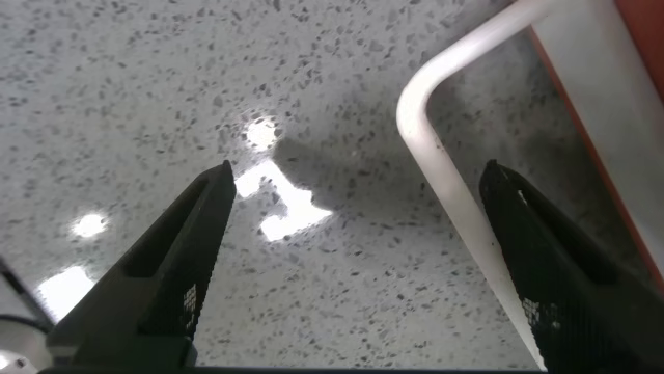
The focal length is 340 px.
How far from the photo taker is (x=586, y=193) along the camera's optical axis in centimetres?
13.6

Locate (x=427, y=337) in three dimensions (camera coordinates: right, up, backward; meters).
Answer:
(0.049, -0.073, -0.167)

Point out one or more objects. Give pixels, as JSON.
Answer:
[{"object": "white handle", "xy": [436, 156]}]

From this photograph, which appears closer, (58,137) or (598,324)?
(598,324)

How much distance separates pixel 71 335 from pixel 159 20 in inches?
5.19

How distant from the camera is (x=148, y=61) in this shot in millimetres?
151

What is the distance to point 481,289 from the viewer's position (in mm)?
155

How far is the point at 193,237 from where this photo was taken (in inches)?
3.64

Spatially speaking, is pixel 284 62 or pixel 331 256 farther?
pixel 331 256

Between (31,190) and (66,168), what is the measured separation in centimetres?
2.9

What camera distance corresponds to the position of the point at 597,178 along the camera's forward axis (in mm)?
134

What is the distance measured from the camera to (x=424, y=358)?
17.1 cm

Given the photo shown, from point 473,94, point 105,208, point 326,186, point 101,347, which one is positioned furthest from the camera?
point 105,208

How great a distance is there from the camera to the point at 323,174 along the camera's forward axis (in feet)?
0.499

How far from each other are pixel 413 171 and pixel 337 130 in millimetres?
37

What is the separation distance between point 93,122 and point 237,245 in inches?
3.64

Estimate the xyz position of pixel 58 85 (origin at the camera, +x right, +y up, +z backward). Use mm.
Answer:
(-131, 51, -161)

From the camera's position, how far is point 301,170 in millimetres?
153
